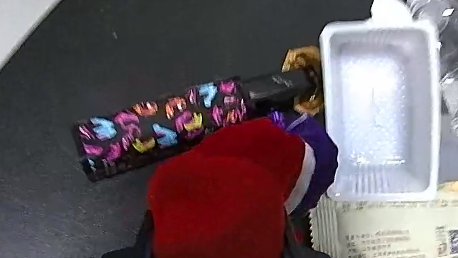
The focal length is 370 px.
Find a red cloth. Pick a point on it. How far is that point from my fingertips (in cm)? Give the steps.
Where the fingertips would meet: pixel (211, 227), depth ~ 13.1 cm
Red cloth: pixel (214, 198), depth ~ 10.4 cm
Ahead = object depth - fingertip depth = 10.4 - 13.1 = -2.7 cm
Right of the fingertips ~ 0.1 cm
Down from the fingertips ~ -1.6 cm
Distance = sqrt(ahead**2 + right**2 + down**2) = sqrt((-2.7)**2 + 0.1**2 + (-1.6)**2) = 3.1 cm
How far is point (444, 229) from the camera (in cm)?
16.0
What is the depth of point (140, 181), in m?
0.169
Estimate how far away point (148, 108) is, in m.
0.159
